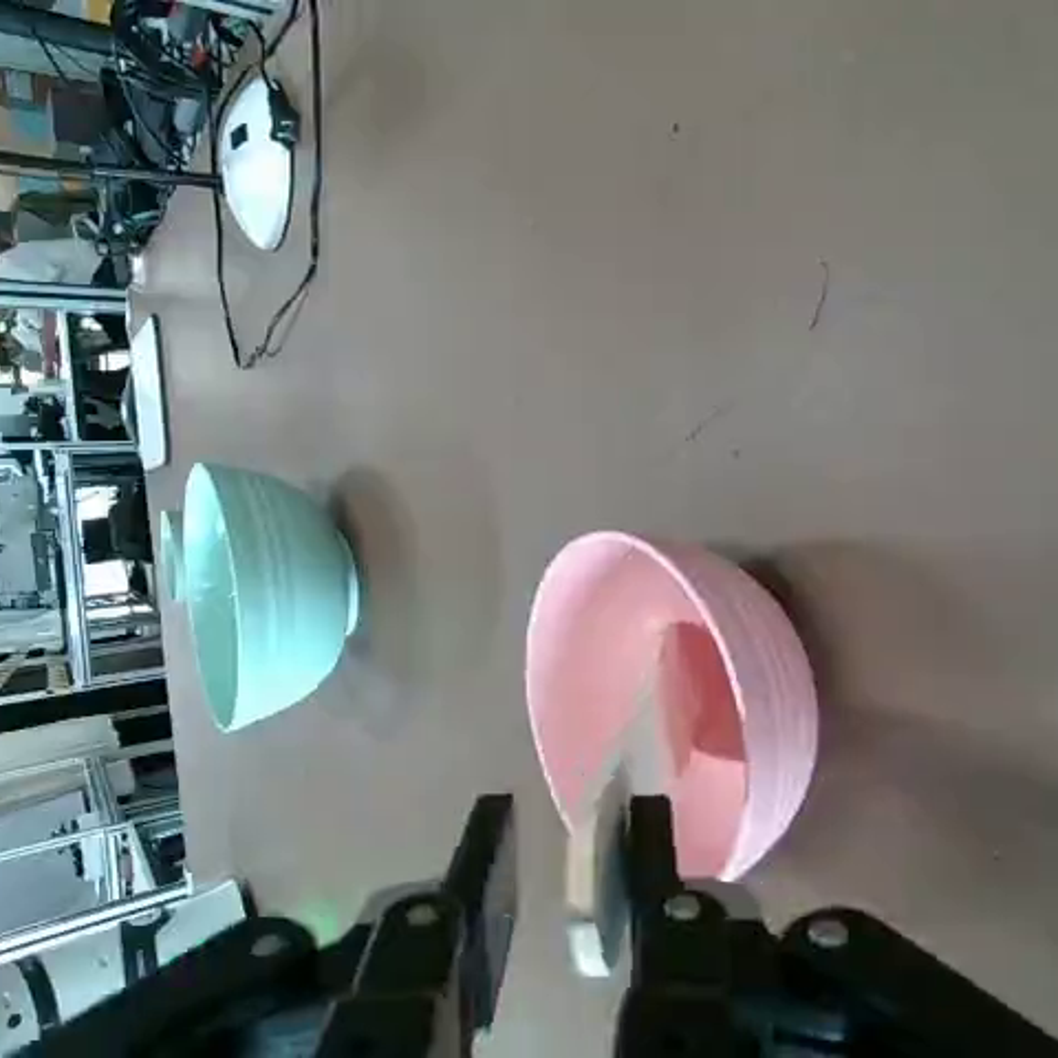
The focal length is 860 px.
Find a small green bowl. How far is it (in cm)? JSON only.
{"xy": [270, 589], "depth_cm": 56.0}
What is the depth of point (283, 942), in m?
0.102
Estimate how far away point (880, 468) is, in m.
0.250
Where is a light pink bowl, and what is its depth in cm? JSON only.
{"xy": [616, 589], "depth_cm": 30.4}
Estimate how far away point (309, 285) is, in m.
0.688
